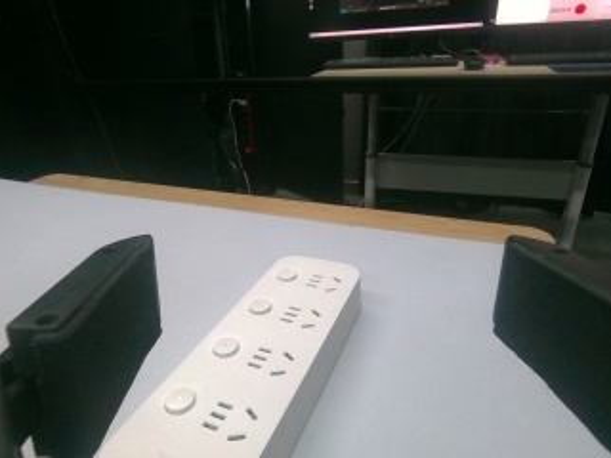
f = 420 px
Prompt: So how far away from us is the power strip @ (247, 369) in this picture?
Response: about 224 mm

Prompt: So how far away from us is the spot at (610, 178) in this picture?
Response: about 2057 mm

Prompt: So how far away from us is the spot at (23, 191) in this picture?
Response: about 601 mm

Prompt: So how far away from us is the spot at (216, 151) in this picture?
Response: about 1932 mm

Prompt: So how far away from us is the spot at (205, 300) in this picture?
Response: about 336 mm

